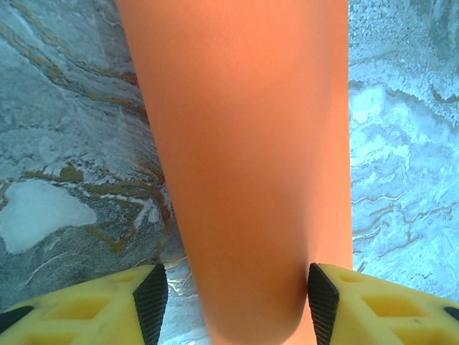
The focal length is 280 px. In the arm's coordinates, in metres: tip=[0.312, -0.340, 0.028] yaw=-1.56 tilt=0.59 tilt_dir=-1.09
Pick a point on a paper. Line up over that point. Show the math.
Paper: at (244, 159)
Where the gripper would land: (236, 279)
Gap right in the picture ≈ -0.002 m
Gap up in the picture ≈ 0.040 m
Picture right, in the arm's axes = (cos(yaw), sin(yaw)) = (cos(-1.56), sin(-1.56)) = (0.011, -1.000)
Picture up, in the arm's axes = (-sin(yaw), cos(yaw)) = (1.000, 0.011)
Move = gap right × picture right + gap up × picture up = -0.002 × (0.011, -1.000) + 0.040 × (1.000, 0.011) = (0.040, 0.002) m
Goal = tip + move = (0.312, -0.340) + (0.040, 0.002) = (0.352, -0.338) m
Length of the move = √(0.040² + 0.002²) = 0.040 m
Lined up before the move (within 0.02 m)? 0.040 ≥ 0.02, so no
